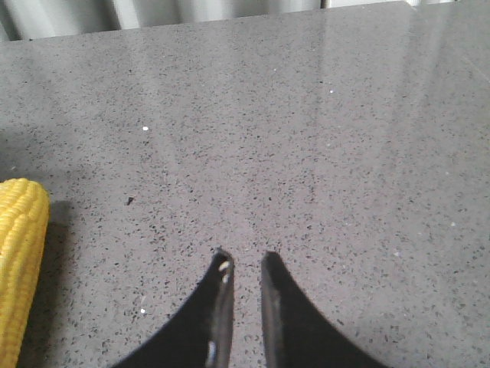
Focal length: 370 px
[INFO] the corn near (x=19, y=261) forward distance from tips along the gripper's pointing direction: 9.1 cm
[INFO] the corn near (x=19, y=261) lateral offset from jaws: left 13.1 cm
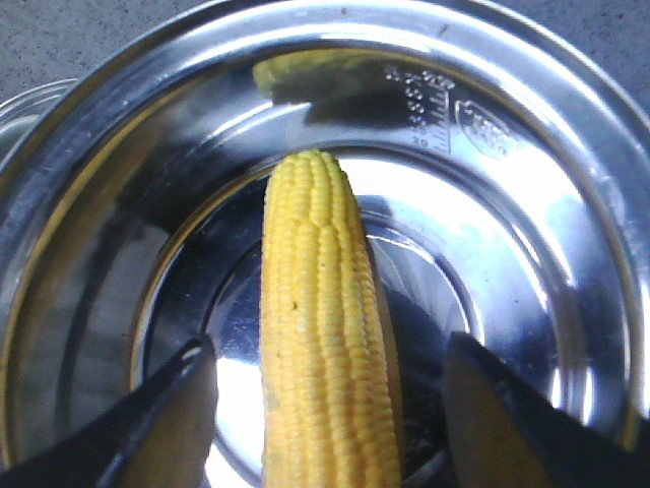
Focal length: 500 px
[INFO] the yellow corn cob near (x=319, y=334) forward distance from tips along the gripper's pointing direction: 4.3 cm
[INFO] the yellow corn cob near (x=319, y=334) lateral offset from jaws: left 0.3 cm
